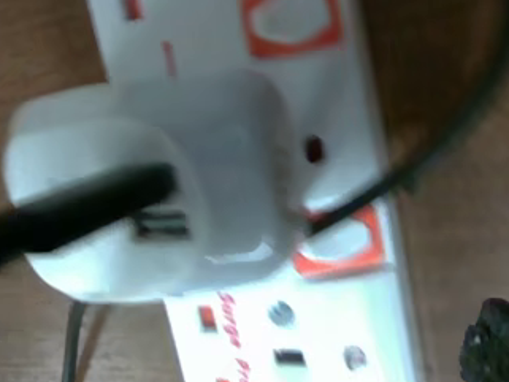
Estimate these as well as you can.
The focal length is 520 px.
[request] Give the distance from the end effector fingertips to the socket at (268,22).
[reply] The socket at (268,22) is 6 centimeters away.
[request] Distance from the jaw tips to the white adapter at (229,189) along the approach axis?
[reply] 1 centimeter forward.
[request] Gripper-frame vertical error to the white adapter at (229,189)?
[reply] It's 2 centimeters up.
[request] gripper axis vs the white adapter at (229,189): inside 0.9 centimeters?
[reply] No.
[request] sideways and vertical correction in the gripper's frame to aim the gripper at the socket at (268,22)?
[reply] Shift 1 centimeter right and 4 centimeters up.
